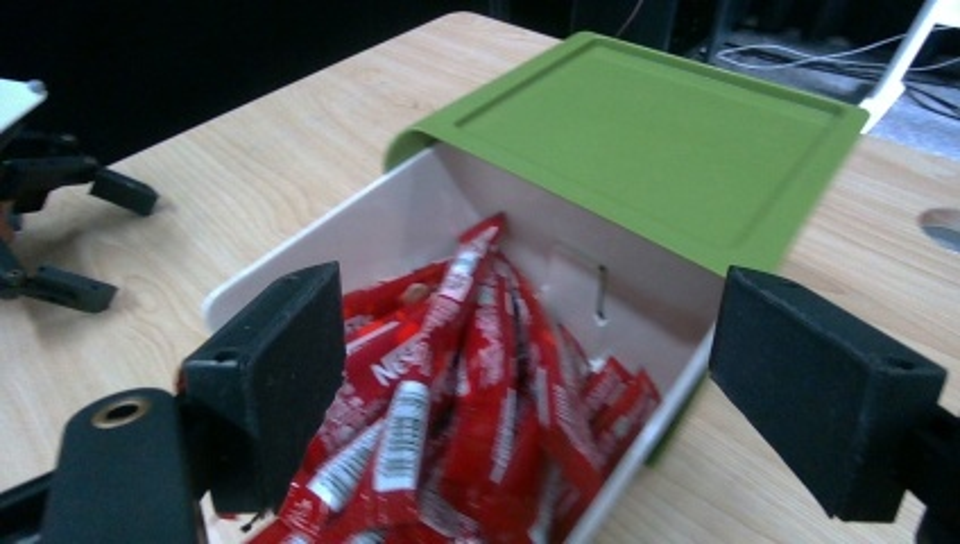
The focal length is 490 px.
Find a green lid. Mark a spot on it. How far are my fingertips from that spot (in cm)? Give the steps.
Where the fingertips would meet: pixel (517, 309), depth ≈ 11.2 cm
Green lid: pixel (691, 150), depth ≈ 18.4 cm
Forward = object depth - fingertip depth = 18.4 - 11.2 = 7.2 cm
Right of the fingertips ≈ 7.1 cm
Down from the fingertips ≈ -5.4 cm
Distance = √(forward² + right² + down²) = √(7.2² + 7.1² + (-5.4)²) = 11.5 cm
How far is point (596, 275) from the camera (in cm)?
21.2
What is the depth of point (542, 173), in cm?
17.2
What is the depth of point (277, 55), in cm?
101.1
